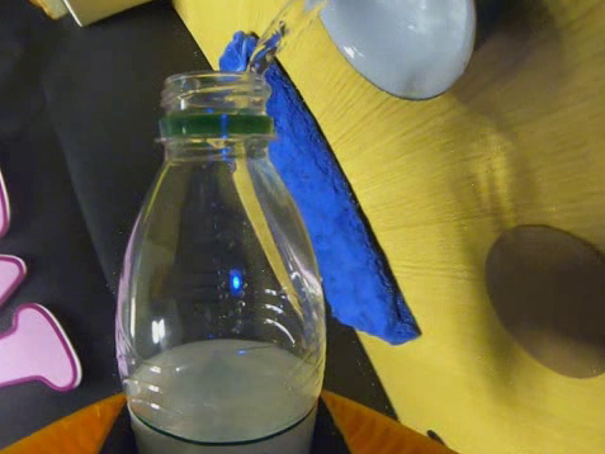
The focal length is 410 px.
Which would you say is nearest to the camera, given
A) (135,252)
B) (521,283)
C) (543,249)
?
(135,252)

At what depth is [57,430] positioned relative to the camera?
0.288 ft

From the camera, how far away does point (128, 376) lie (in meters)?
0.094

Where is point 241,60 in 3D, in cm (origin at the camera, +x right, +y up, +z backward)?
(-4.6, 15.7, -31.3)

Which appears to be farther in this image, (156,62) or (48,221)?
(156,62)

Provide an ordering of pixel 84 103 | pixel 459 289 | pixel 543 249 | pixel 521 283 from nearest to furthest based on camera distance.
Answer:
pixel 543 249
pixel 521 283
pixel 459 289
pixel 84 103

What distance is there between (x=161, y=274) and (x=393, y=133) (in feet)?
0.566

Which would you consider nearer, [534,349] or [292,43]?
[534,349]

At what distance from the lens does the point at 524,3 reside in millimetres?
100

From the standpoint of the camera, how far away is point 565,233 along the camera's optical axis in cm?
14.3

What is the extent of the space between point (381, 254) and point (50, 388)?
0.348 metres

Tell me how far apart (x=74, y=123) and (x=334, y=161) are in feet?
0.978

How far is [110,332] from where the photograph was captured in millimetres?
364

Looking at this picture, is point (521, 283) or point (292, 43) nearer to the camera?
point (521, 283)

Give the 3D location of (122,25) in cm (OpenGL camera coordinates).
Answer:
(-22.5, 30.3, -44.2)

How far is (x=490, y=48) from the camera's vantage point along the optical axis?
128 mm

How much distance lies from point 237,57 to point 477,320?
0.955 ft

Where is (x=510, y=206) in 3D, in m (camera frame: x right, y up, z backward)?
(0.094, 0.009, -0.167)

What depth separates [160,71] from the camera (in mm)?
447

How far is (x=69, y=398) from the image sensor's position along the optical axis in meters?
0.331

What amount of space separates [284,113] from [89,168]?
22.9 centimetres

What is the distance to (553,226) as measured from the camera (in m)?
0.147

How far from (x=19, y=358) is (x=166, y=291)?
36.6 centimetres
